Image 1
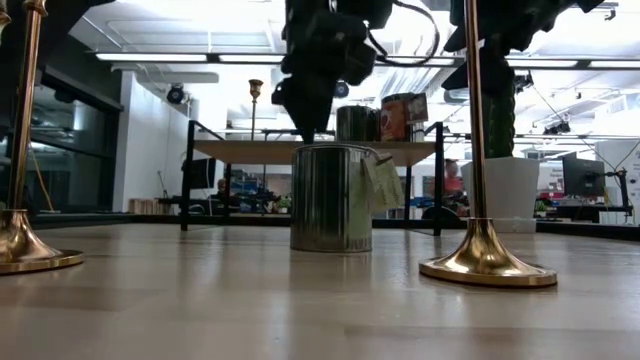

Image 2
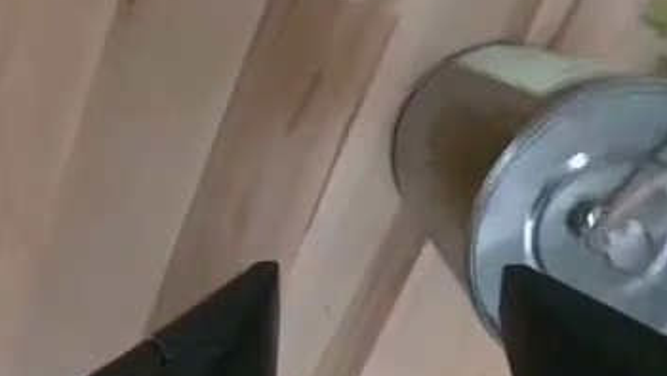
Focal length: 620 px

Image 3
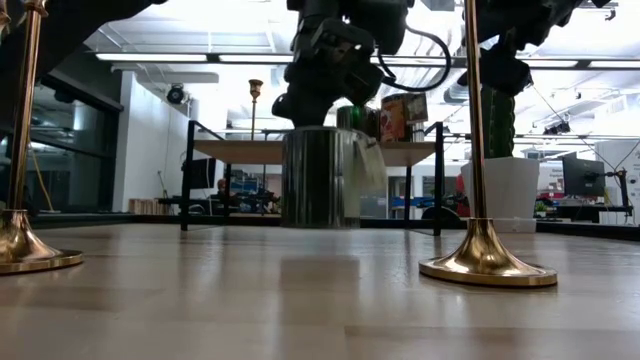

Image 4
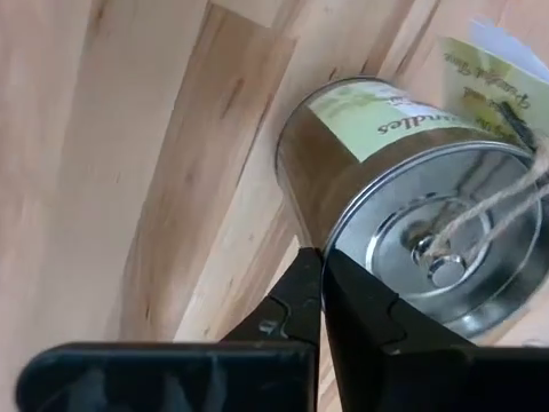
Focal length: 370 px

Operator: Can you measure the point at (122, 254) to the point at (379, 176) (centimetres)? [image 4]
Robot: Around 16.7 centimeters.
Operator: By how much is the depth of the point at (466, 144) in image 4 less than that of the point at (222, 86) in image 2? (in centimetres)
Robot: 10.9 centimeters.
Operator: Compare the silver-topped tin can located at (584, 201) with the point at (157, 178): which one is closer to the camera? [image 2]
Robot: The silver-topped tin can located at (584, 201).
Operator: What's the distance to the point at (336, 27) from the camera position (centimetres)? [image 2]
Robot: Around 20.8 centimeters.
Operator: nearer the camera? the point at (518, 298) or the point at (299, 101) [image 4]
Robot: The point at (518, 298).
